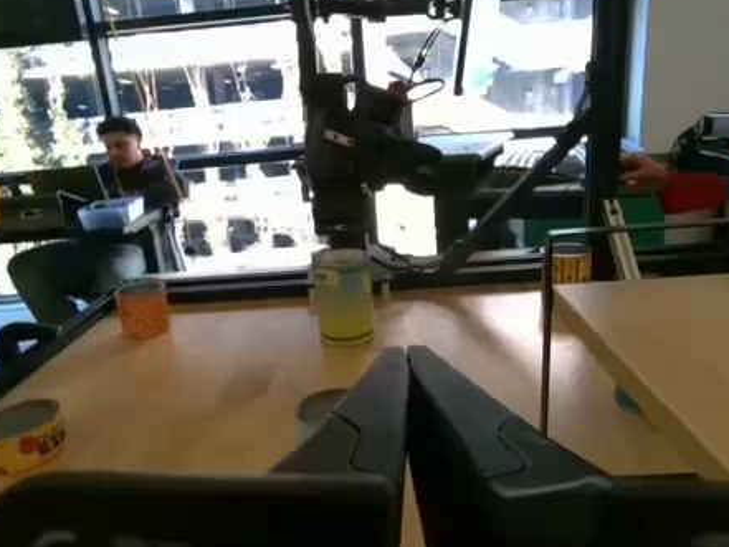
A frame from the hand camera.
How far does pixel column 713, row 366 lie from the point of view of this shot?
=> 21.3 cm
Say which is more distant from the camera: pixel column 673, row 248 or pixel column 93, row 466.
=> pixel column 673, row 248
At what distance from the camera does pixel column 182, row 14 appear?
=> 247.6 cm
